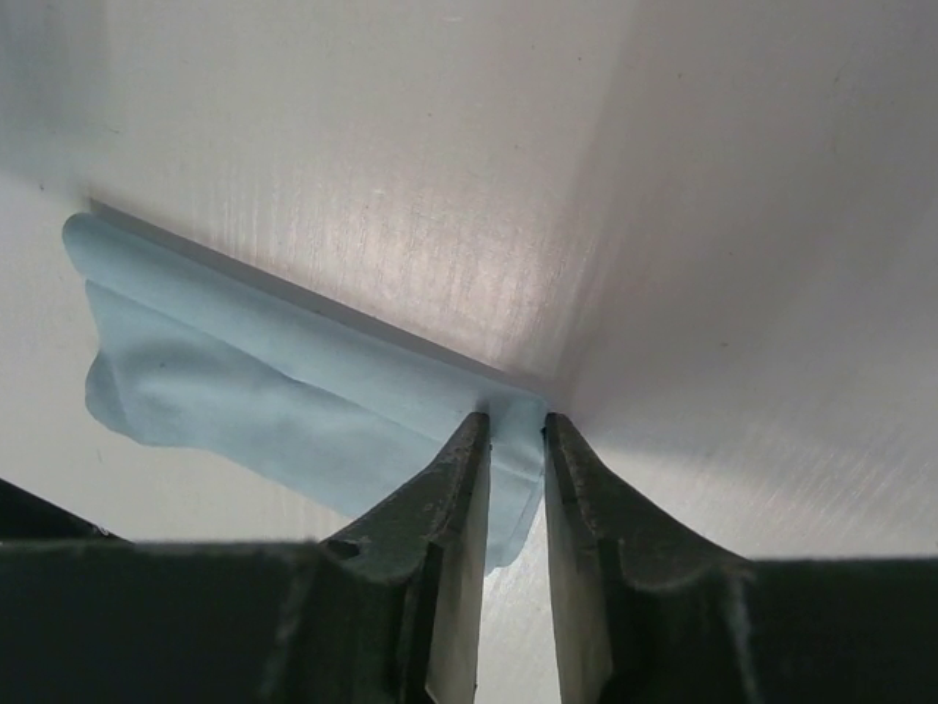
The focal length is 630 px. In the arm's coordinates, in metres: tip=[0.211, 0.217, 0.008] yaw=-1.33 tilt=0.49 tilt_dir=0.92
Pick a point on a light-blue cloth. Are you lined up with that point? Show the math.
Light-blue cloth: pixel (227, 374)
Where the gripper would land: (518, 421)
Offset right in the picture ≈ -0.084 m
Offset up in the picture ≈ -0.002 m
Picture right, in the arm's axes = (cos(yaw), sin(yaw)) = (cos(-1.33), sin(-1.33)) = (0.238, -0.971)
Picture up, in the arm's axes = (-sin(yaw), cos(yaw)) = (0.971, 0.238)
Move = offset right × picture right + offset up × picture up = -0.084 × (0.238, -0.971) + (-0.002) × (0.971, 0.238) = (-0.022, 0.081) m
New position = tip + move = (0.211, 0.217) + (-0.022, 0.081) = (0.189, 0.298) m
Distance to move = √((-0.022)² + 0.081²) = 0.084 m
Lined up (within 0.02 m)? 0.084 ≥ 0.02, so no
